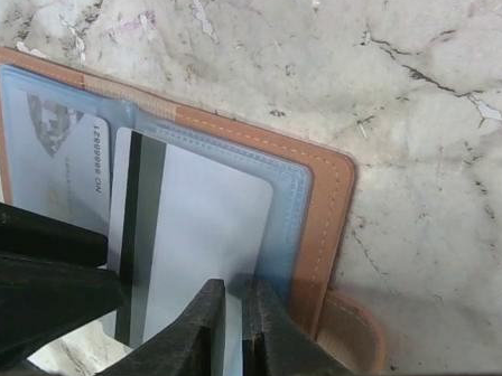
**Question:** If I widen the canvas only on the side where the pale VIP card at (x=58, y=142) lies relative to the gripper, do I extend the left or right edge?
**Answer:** left

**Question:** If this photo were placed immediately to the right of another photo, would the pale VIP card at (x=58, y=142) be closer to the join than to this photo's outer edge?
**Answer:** yes

